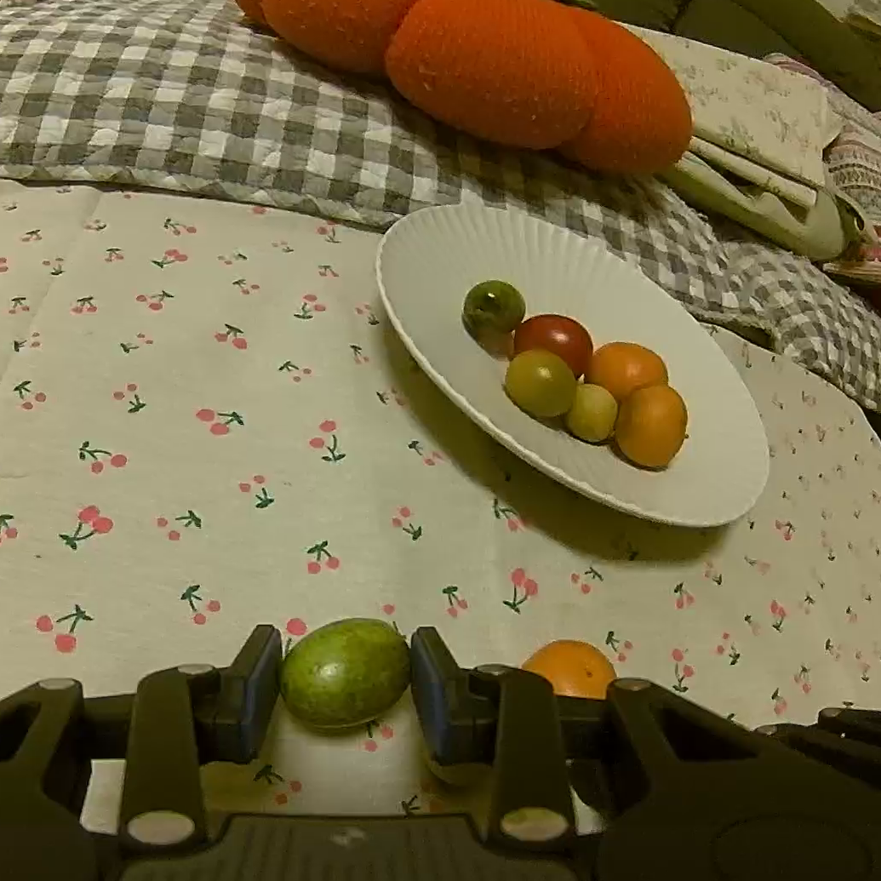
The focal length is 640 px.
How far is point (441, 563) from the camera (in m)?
0.217
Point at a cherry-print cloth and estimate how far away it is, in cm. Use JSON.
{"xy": [14, 430], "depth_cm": 20.3}
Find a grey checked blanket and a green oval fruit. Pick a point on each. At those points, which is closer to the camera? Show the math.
Grey checked blanket: at (99, 91), depth ≈ 28.5 cm
Green oval fruit: at (346, 672), depth ≈ 14.6 cm
Compare the depths: 14.6 < 28.5
Answer: green oval fruit
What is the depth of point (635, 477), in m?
0.247
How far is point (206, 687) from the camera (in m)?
0.108
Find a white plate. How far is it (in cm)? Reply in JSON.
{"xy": [440, 260], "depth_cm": 29.4}
